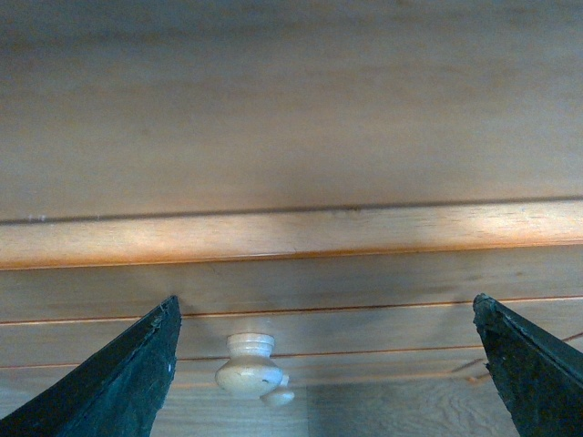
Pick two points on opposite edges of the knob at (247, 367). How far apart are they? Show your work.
Real size ~ 2.3 cm
Edge pixels: (235, 334), (258, 397)
Size in pixels = sqrt((258 - 235)**2 + (397 - 334)**2) = 67 px
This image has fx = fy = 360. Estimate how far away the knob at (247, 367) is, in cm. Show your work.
Depth = focal length * real size / size in pixels = 360 * 2.3 / 67 = 12.4 cm
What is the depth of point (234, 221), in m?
0.075
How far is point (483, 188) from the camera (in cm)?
7.4
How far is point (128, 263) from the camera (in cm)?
8.0
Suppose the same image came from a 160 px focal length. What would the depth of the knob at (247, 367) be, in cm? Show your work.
Depth = focal length * real size / size in pixels = 160 * 2.3 / 67 = 5.5 cm
